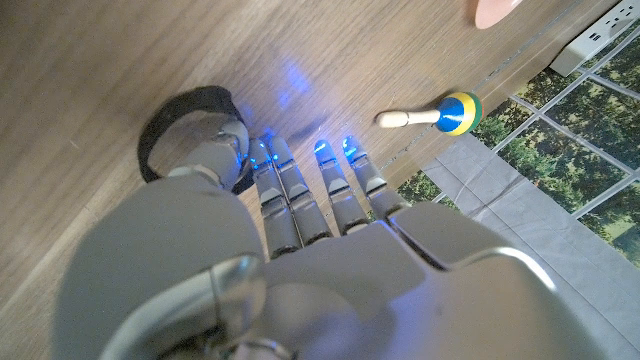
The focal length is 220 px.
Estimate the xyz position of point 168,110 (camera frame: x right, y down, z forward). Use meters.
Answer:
(-0.080, -0.037, 0.122)

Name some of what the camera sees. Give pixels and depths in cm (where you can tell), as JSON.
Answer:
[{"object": "maraca", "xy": [440, 112], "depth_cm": 30.0}, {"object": "strap", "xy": [185, 111], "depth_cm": 12.6}, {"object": "pink disc", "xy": [495, 11]}]

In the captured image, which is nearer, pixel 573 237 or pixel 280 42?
pixel 280 42

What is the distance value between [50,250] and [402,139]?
397mm

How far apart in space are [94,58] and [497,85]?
1.907 feet

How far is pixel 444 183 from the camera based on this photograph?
0.610 m

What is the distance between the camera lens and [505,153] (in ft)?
1.846

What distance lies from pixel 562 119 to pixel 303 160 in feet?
2.209

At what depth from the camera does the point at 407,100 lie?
0.893 feet

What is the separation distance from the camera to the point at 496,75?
390 millimetres

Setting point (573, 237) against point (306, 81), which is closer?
point (306, 81)

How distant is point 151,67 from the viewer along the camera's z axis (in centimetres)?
10.4

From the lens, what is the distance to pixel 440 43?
0.220 meters

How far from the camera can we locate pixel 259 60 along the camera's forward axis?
130 millimetres

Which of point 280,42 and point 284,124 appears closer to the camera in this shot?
point 280,42

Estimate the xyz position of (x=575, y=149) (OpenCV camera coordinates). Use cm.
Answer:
(59.0, -7.4, 50.8)

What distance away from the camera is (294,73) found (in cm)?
15.1

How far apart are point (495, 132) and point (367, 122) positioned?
0.524m
